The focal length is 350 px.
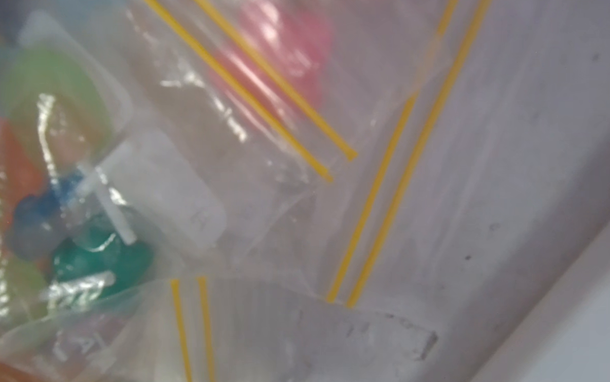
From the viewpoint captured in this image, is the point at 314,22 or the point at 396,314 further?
the point at 396,314

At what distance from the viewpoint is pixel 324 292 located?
83mm

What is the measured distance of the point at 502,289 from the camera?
0.094 metres

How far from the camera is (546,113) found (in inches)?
3.32

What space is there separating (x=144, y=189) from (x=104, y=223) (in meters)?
0.012

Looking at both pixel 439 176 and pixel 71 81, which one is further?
pixel 439 176

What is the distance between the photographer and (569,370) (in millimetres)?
98

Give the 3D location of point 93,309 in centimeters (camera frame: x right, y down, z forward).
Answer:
(-4.9, 2.6, 7.2)

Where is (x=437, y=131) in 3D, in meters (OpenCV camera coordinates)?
(0.027, -0.011, 0.080)

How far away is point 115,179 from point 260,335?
5.1cm

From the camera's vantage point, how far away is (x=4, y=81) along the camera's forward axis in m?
0.059

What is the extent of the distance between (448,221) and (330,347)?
43mm

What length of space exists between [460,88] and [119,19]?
0.068 meters

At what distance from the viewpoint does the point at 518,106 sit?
0.083m

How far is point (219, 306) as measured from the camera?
0.277 ft

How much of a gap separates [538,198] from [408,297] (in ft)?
0.118

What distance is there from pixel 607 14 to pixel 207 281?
98mm

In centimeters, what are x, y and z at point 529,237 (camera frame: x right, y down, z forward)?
(5.2, 1.1, 9.1)

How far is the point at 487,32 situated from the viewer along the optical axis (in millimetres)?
77

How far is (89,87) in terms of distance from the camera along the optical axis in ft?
0.207
